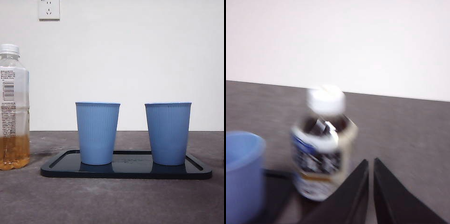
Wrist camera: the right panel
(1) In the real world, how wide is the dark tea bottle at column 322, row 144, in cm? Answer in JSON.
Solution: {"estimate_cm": 5.8}
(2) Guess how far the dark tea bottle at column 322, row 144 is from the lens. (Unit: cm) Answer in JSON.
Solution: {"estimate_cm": 19.3}
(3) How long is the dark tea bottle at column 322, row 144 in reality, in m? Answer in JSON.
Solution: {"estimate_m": 0.115}
